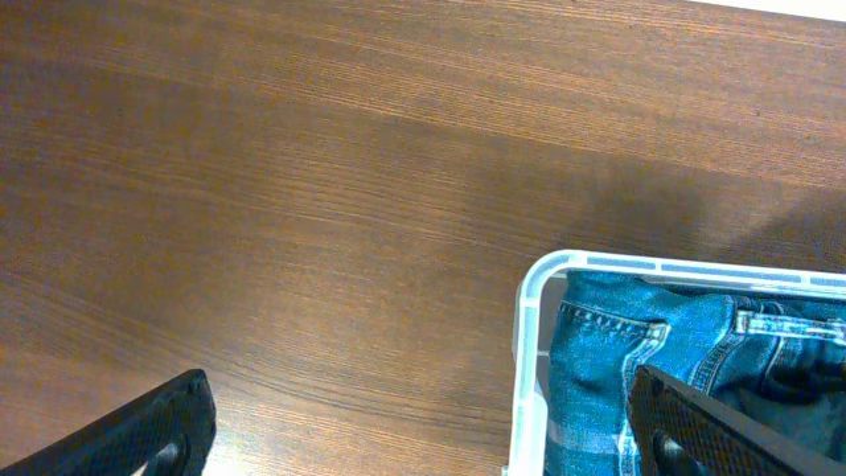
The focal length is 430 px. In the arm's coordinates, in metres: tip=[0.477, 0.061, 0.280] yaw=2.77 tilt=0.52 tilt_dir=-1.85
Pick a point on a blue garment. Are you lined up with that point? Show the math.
Blue garment: pixel (754, 349)
Where the gripper would land: (439, 297)
Error right in the picture ≈ 0.196 m
Error up in the picture ≈ -0.023 m
Picture right, in the arm's axes = (cos(yaw), sin(yaw)) = (cos(2.77), sin(2.77)) = (-0.932, 0.363)
Picture up, in the arm's axes = (-sin(yaw), cos(yaw)) = (-0.363, -0.932)
Move = error right * picture right + error up * picture up = 0.196 * (-0.932, 0.363) + (-0.023) * (-0.363, -0.932) = (-0.174, 0.093) m
New position = tip + move = (0.477, 0.061) + (-0.174, 0.093) = (0.303, 0.154) m
Length of the move = sqrt((-0.174)^2 + 0.093^2) = 0.197 m
Lined up (within 0.02 m)? 0.197 >= 0.02, so no
